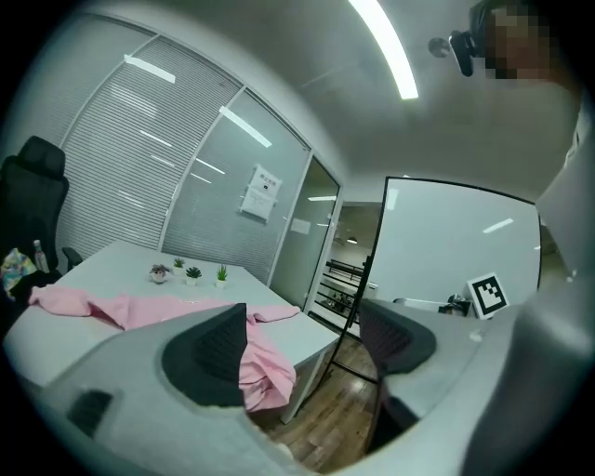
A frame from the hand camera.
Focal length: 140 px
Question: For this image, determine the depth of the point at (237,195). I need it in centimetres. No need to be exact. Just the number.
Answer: 116

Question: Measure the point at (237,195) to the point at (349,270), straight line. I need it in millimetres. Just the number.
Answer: 1937

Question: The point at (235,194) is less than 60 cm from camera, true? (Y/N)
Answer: N

